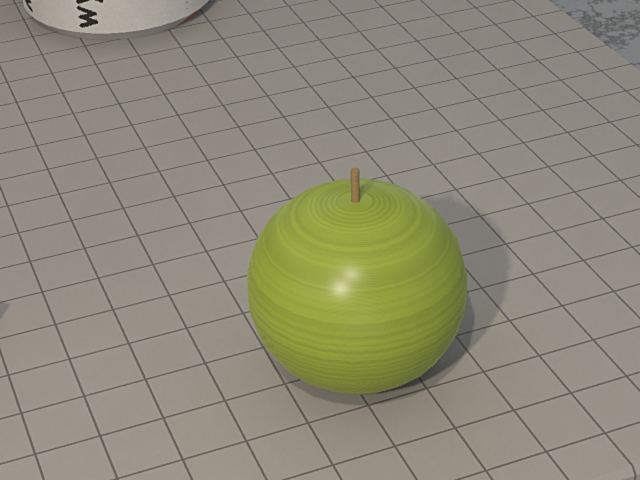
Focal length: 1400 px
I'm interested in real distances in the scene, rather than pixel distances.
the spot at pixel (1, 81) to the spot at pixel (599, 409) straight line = 30.3 cm
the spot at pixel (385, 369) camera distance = 38.9 cm
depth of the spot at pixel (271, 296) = 39.0 cm
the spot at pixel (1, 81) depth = 58.7 cm
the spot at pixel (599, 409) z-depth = 40.8 cm
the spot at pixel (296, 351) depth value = 39.0 cm
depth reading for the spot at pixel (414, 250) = 38.5 cm
